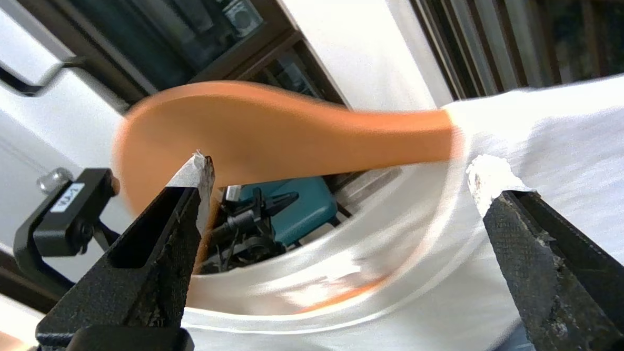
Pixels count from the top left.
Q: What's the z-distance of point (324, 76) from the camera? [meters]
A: 1.87 m.
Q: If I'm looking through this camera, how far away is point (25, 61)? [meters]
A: 1.40 m.
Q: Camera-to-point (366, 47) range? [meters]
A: 1.67 m.
